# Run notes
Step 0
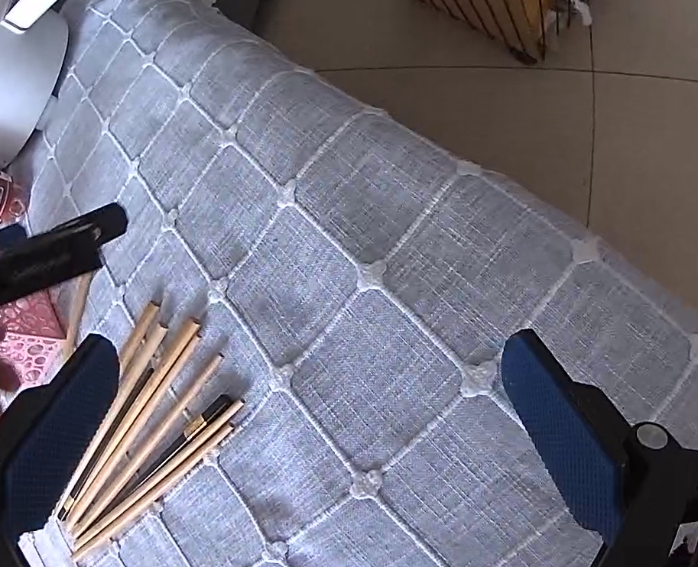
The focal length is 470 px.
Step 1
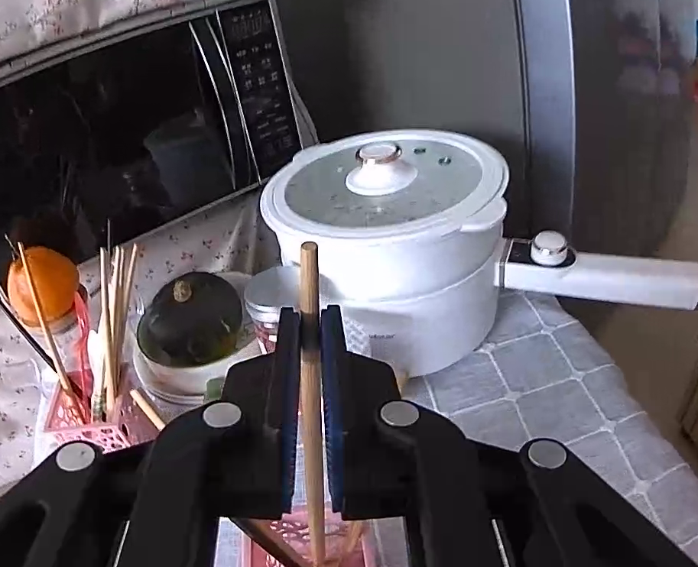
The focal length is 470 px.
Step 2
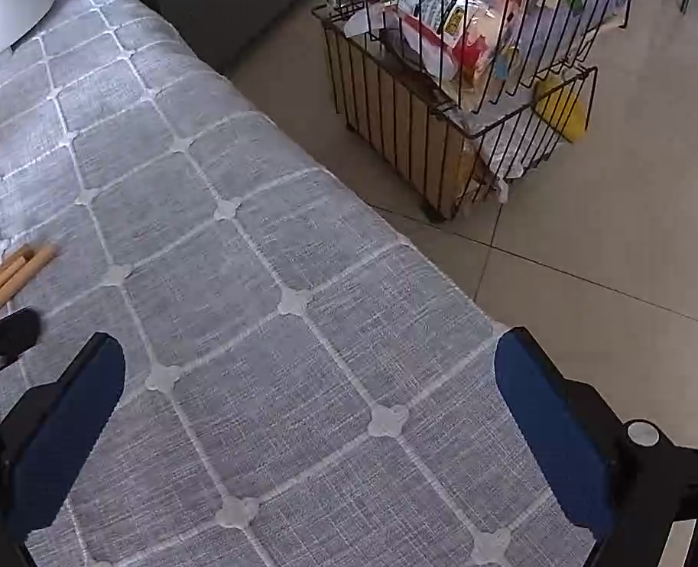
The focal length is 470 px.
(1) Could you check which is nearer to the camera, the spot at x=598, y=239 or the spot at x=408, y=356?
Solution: spot at x=408, y=356
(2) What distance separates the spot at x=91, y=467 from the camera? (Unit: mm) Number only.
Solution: 180
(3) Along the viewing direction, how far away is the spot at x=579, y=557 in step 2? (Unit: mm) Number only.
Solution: 155
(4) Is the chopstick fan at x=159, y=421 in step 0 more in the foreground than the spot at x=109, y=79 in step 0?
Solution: Yes.
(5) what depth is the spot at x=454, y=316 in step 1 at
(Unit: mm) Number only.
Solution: 412
